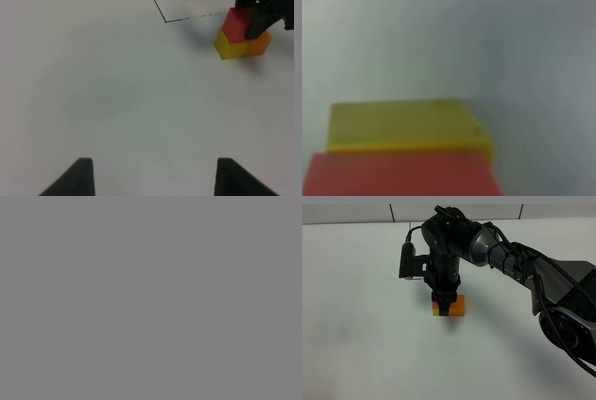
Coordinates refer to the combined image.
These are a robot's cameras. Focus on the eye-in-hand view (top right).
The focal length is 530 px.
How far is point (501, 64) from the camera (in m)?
0.16
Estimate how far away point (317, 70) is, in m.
0.16
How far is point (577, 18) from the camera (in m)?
0.16
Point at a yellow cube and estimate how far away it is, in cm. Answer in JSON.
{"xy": [400, 125], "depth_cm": 14.4}
